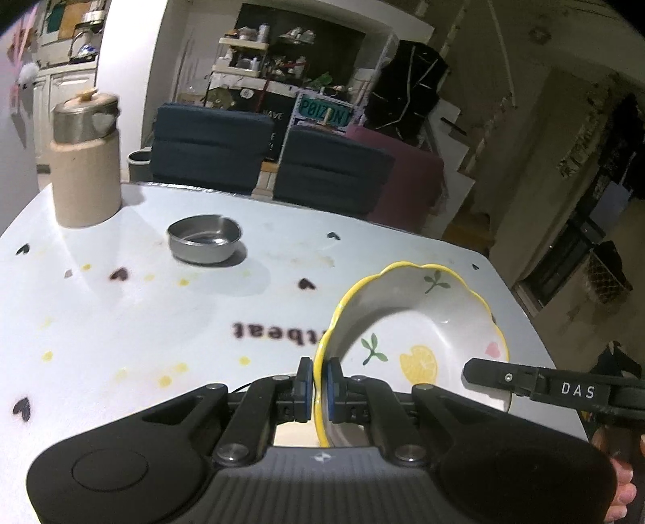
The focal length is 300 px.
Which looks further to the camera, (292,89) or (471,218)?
(471,218)

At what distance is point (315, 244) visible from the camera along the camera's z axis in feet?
1.938

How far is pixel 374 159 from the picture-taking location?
97.4 centimetres

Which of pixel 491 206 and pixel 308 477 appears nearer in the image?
pixel 308 477

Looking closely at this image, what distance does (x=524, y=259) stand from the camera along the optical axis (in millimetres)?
2474

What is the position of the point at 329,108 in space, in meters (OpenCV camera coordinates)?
(0.053, -1.293, 1.800)

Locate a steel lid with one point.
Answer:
[82,124]

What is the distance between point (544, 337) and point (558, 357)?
246 millimetres

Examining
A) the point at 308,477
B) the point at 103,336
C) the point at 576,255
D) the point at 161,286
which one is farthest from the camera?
the point at 576,255

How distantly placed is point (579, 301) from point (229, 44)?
330.5 centimetres

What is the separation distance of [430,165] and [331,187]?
1.352 metres

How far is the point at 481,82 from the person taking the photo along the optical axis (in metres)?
1.651

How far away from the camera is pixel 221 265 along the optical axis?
0.465 m

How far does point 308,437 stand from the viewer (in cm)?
31.2

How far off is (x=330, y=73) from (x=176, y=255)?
2.228m

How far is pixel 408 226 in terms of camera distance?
93.58 inches

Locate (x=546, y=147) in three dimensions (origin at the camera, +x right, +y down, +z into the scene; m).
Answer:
(2.254, -1.485, 2.128)

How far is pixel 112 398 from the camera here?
0.262 meters

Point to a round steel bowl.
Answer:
[204, 239]

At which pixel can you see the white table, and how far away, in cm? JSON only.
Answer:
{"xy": [121, 323], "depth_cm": 33.0}
